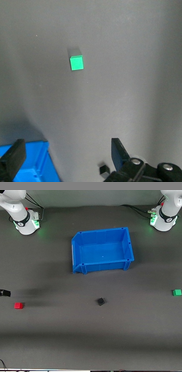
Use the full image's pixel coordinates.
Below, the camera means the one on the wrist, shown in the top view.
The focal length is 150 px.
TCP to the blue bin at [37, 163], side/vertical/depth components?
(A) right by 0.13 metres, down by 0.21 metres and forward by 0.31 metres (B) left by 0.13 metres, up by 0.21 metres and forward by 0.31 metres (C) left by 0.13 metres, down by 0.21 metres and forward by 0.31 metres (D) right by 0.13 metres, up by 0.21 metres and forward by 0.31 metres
C
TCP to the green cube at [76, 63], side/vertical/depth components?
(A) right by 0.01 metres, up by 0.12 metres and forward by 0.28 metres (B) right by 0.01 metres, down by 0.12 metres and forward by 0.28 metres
A
